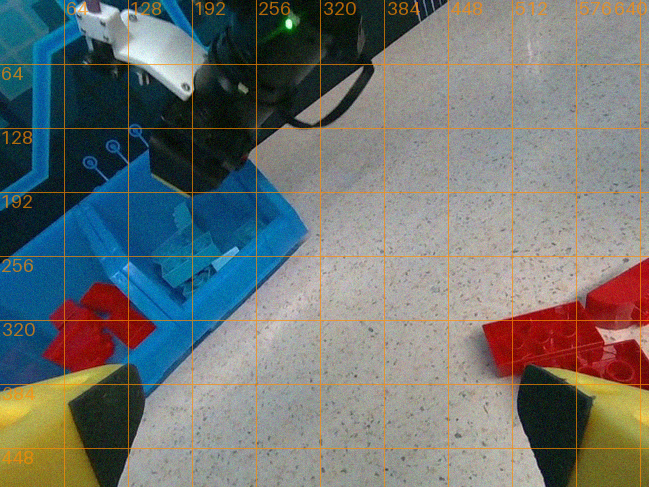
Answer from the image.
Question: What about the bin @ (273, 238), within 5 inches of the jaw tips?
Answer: Nope.

